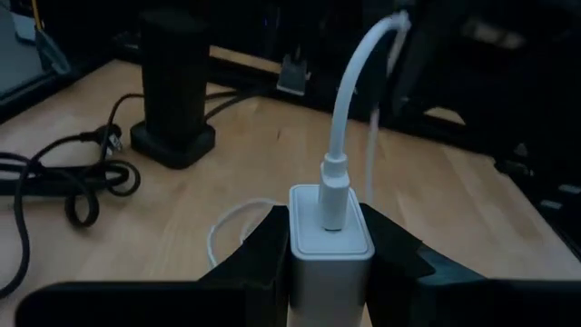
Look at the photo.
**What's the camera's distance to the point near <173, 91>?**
28.6 centimetres

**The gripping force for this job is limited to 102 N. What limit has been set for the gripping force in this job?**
102 N

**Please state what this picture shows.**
The picture shows a white charger with a white cable plugged into its top, positioned between dark gripper fingers above a wooden surface with other cables and dark objects on it.

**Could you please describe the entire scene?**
In a dimly lit setting, a white charger with a cable attached sits between the dark fingers of a gripper in the foreground. Behind it is a light wooden surface, with a dark upright object and black cables toward the left. The background is mostly dark and indistinct.

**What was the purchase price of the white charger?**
The photo cannot show that.

